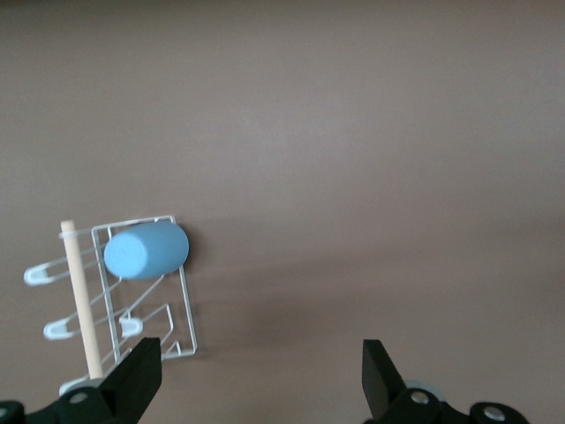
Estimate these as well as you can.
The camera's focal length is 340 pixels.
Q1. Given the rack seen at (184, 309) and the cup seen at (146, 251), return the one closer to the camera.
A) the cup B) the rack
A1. A

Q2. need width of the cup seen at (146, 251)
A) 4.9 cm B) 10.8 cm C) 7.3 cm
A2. C

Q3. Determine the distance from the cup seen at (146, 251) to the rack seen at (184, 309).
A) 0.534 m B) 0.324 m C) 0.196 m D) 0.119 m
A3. C

